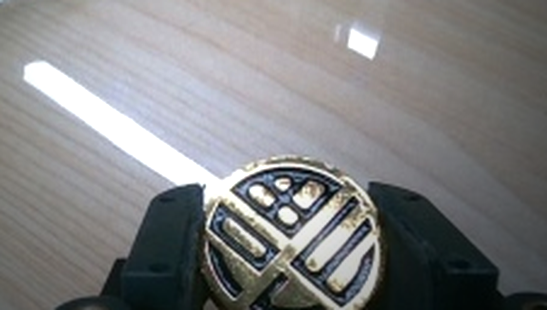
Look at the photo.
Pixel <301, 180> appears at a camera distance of 0.08 meters.
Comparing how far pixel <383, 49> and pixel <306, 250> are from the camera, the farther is pixel <383, 49>.
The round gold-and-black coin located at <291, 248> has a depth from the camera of 0.08 meters.
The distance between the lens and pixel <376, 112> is 0.14 meters.
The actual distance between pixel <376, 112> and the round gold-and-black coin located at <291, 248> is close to 0.07 meters.
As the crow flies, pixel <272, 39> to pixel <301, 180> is 0.08 meters.
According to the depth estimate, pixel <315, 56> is 0.15 meters from the camera.
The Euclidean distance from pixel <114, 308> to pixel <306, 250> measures 0.03 meters.
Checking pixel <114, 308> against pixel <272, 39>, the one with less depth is pixel <114, 308>.
